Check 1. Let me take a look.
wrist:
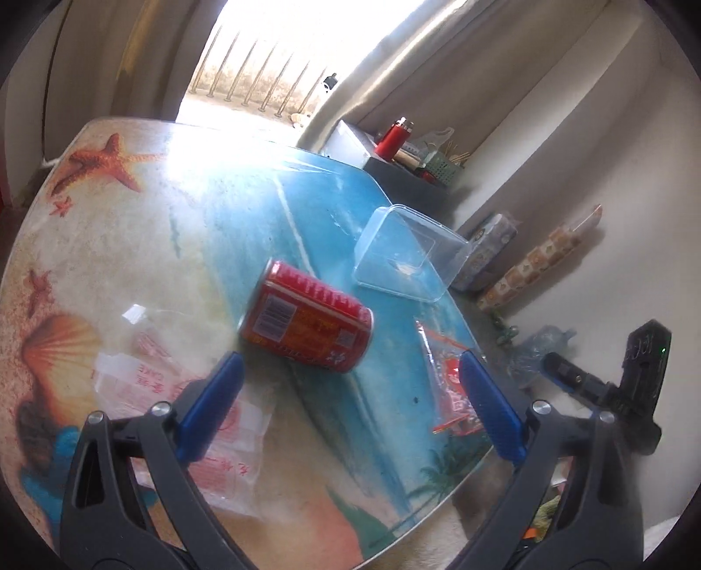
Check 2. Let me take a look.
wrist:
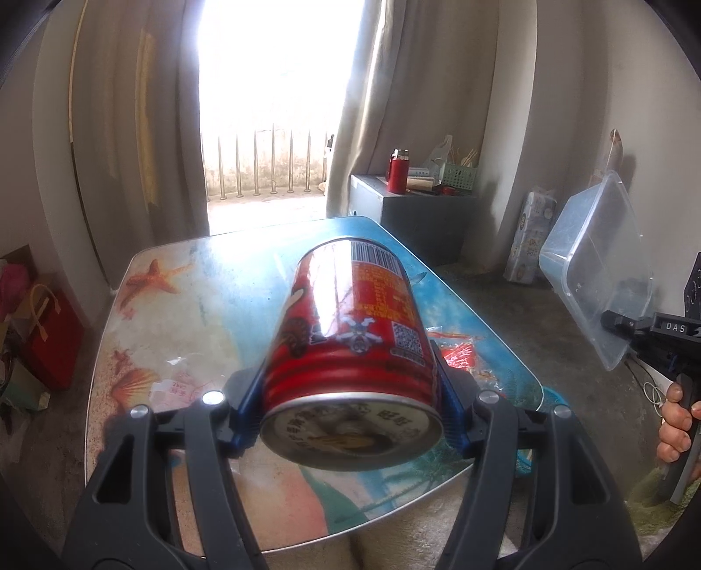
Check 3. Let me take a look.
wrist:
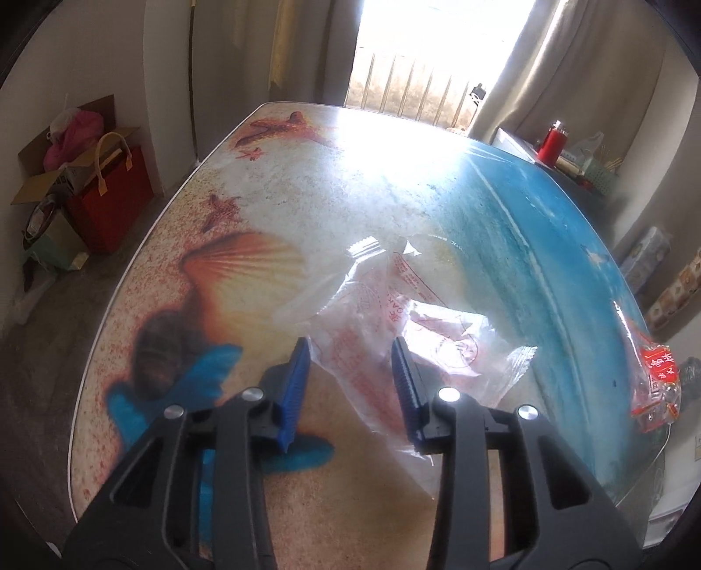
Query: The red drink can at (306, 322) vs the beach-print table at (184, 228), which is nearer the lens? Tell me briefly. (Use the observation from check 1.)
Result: Looks like the red drink can.
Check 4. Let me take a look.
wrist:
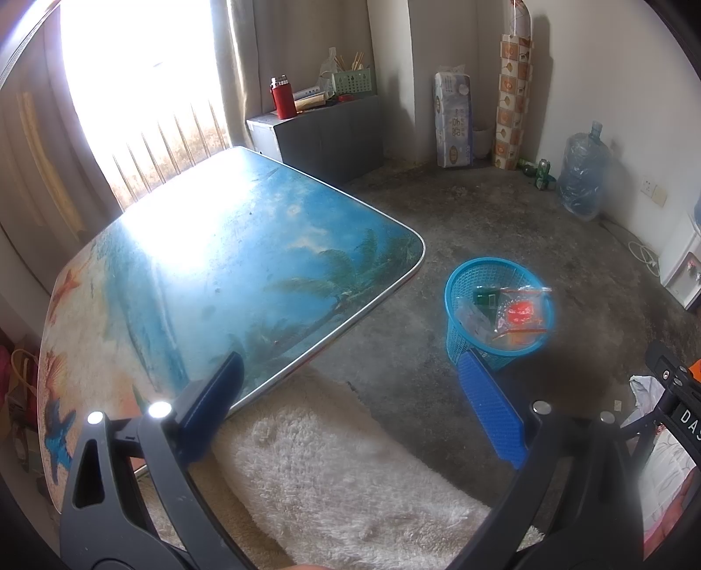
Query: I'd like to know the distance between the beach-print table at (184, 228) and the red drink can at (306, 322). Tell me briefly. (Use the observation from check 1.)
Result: ~16.9 centimetres
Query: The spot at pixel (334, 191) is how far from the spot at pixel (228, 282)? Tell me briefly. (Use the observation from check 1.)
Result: Roughly 27.9 centimetres in a straight line.
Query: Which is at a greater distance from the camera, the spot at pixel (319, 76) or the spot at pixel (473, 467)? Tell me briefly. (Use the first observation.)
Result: The spot at pixel (319, 76) is further.
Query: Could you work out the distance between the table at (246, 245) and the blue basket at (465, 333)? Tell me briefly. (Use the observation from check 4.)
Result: Looks like 40.7 centimetres.
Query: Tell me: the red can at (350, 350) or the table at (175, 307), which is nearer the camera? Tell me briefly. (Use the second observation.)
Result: the red can
